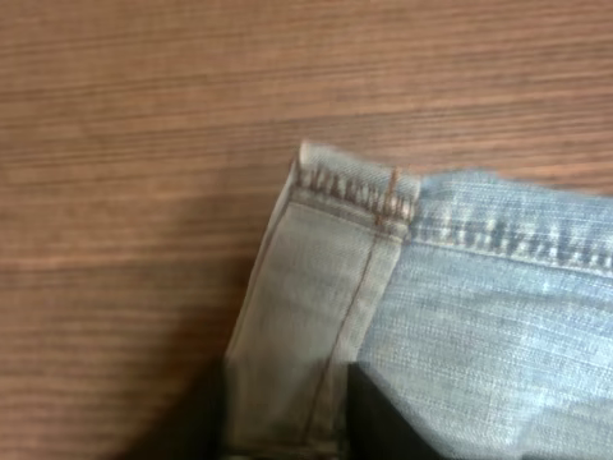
closer to camera (the point at (235, 73) vs the point at (346, 335))	the point at (346, 335)
